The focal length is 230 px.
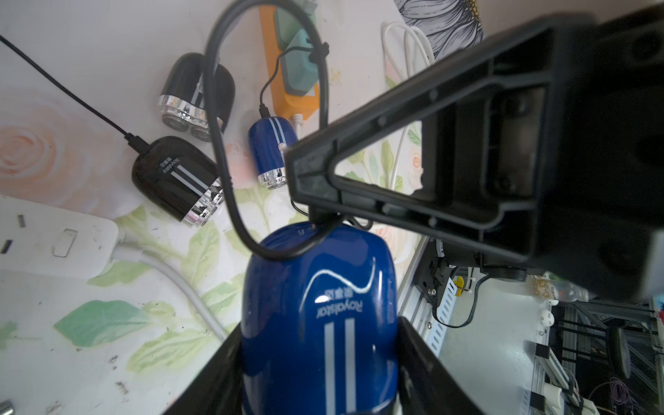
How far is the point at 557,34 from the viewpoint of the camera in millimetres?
61

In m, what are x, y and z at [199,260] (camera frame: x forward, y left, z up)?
(0.217, 0.117, -0.052)

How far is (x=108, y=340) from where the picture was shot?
0.178 meters

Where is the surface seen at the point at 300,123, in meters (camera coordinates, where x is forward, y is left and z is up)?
(0.286, 0.030, 0.089)

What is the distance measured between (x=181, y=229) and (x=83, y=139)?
0.320 ft

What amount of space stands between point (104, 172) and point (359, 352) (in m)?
0.233

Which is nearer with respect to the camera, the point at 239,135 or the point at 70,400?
the point at 70,400

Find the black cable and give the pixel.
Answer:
(215, 107)

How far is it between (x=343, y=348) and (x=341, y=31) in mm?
412

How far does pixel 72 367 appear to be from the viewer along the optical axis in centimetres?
16.6

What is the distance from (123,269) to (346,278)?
0.207m

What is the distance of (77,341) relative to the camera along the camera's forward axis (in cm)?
17.0

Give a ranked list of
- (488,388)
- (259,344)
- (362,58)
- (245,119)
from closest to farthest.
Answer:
1. (259,344)
2. (245,119)
3. (362,58)
4. (488,388)

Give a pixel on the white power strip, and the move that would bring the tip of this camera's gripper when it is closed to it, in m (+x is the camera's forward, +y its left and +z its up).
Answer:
(54, 244), offset (0.059, 0.179, 0.023)

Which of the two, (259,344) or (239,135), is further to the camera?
(239,135)

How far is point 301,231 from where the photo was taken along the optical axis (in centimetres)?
7.9

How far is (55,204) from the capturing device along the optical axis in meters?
0.172

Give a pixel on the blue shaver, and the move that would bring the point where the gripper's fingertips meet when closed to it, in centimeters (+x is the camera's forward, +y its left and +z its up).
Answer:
(320, 323), offset (-2.6, 0.2, 1.7)

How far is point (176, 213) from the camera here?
0.645 ft

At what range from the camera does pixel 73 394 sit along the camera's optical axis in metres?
0.165
